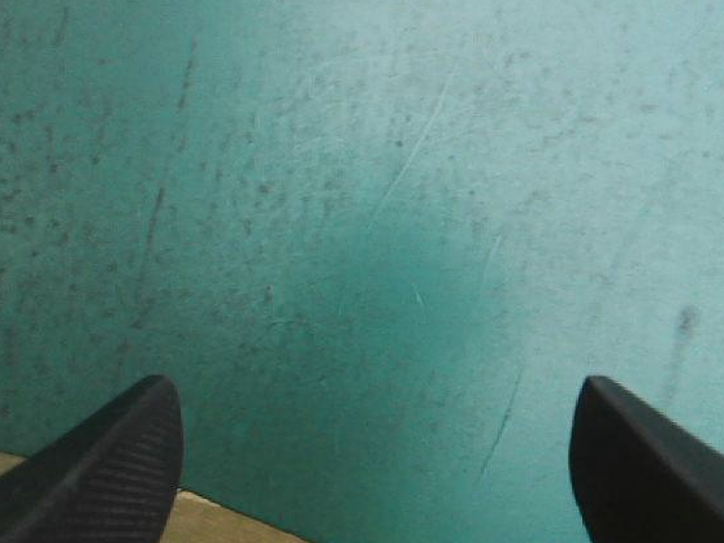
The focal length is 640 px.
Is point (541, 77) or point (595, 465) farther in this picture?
point (541, 77)

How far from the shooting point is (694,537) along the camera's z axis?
0.266ft

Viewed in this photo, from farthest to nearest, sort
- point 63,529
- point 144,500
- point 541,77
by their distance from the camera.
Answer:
point 541,77 > point 144,500 > point 63,529

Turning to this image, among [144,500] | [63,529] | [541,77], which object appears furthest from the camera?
[541,77]

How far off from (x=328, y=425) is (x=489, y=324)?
0.070 metres

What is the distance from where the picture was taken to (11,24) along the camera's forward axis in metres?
0.230

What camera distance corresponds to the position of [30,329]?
0.242m

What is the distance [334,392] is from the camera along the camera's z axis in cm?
23.9

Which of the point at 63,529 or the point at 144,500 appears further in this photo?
the point at 144,500

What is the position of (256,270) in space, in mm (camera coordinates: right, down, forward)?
(-39, 0, 236)

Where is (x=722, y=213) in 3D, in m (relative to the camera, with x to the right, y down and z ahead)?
(0.126, -0.020, 0.225)

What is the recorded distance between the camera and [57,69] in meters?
0.231

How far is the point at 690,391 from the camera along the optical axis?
0.760ft

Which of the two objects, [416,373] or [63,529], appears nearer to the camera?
[63,529]

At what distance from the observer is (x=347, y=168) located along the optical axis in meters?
0.230

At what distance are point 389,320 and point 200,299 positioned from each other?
7.0 centimetres

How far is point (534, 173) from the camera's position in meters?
0.227

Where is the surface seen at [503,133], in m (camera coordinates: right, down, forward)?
(0.050, -0.049, 0.226)

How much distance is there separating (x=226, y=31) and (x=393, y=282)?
107mm

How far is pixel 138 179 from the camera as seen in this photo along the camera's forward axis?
234mm

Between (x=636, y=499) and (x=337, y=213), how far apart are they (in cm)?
15.4

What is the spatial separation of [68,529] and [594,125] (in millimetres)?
203

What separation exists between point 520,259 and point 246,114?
0.365 feet
